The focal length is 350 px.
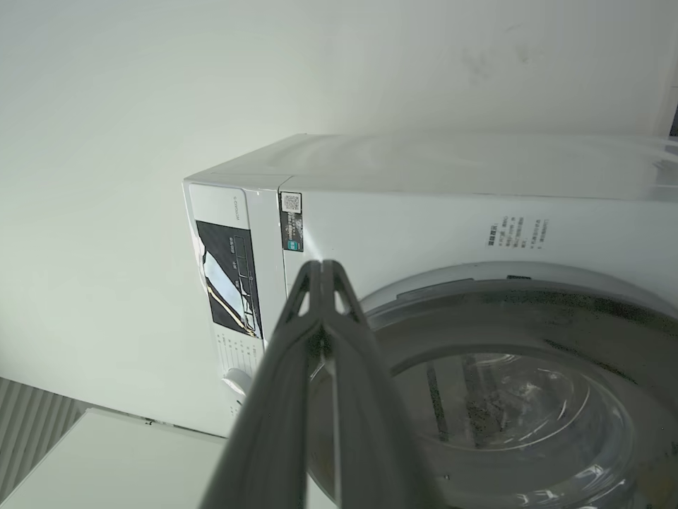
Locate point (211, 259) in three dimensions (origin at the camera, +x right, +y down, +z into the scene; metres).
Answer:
(-0.162, 0.006, 0.432)

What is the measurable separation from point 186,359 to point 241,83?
1064 mm

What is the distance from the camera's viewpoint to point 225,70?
878 mm

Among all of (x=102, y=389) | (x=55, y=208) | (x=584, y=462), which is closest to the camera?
(x=584, y=462)

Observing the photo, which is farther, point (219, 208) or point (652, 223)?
point (219, 208)

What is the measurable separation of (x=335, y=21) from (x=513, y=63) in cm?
40.5

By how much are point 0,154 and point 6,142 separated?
5.1cm

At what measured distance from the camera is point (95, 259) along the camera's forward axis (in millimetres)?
1244

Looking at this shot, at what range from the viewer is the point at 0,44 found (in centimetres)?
94.4

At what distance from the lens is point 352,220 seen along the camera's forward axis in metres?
0.356

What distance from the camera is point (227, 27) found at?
0.835 m

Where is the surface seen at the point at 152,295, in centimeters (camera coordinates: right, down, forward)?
(-70.4, 15.2, 126.5)

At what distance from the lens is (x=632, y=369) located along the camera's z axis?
328 mm

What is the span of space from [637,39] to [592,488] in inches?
32.42

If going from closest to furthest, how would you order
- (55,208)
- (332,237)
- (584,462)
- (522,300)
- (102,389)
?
(522,300)
(332,237)
(584,462)
(55,208)
(102,389)

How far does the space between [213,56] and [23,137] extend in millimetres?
768

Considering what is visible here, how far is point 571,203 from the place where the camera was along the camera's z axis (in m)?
0.311

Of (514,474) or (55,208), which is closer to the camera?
(514,474)

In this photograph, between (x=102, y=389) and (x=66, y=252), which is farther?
(x=102, y=389)

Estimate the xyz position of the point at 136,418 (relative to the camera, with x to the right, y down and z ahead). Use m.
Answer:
(-1.017, 0.823, 1.674)

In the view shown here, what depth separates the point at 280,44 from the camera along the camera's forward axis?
83.3cm

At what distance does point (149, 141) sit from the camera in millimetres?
1004

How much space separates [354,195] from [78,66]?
1.089 metres
